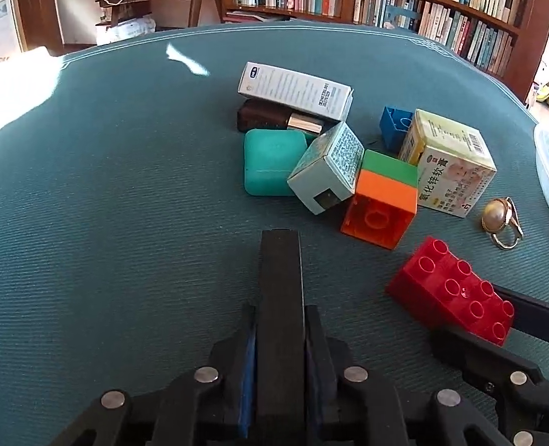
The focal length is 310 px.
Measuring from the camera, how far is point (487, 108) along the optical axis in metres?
0.305

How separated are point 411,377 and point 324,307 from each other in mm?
54

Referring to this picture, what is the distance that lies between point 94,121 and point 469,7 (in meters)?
1.394

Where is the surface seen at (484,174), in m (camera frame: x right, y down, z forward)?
(0.124, -0.030, 0.150)

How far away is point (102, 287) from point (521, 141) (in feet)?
1.371

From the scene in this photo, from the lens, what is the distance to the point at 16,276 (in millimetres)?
136

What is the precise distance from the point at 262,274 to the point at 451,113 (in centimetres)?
28.4

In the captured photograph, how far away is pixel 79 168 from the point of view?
0.648 feet

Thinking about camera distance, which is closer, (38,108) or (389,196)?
(389,196)

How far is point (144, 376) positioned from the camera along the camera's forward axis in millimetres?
113

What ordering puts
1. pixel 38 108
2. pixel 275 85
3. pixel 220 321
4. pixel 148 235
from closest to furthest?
pixel 220 321
pixel 148 235
pixel 275 85
pixel 38 108

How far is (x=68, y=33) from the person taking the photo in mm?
2929

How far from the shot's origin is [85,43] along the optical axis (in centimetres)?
286.7

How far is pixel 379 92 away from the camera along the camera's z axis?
0.941 ft

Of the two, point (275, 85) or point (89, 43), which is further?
point (89, 43)

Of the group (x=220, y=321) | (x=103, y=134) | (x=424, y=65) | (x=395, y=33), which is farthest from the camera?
(x=395, y=33)

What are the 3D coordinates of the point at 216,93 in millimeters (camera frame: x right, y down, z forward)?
(-54, -121, 266)

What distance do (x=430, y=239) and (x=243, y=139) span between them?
14.5cm

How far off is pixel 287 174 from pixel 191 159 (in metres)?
0.073

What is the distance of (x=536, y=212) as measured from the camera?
0.622ft

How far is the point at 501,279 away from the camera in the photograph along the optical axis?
151 mm

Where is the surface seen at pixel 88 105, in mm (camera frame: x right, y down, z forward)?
(-193, -125, 262)

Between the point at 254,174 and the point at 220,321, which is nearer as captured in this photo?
the point at 220,321
